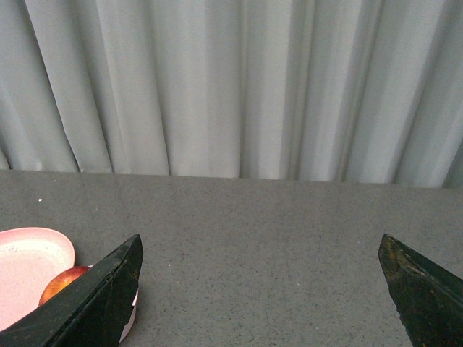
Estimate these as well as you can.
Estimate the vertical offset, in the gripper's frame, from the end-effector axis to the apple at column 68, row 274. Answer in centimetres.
The gripper should go 19.2 centimetres down.
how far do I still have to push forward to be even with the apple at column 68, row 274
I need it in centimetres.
Looks like 15.2 centimetres.
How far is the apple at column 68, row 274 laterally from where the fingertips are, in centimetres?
19.7 centimetres to the left, roughly.
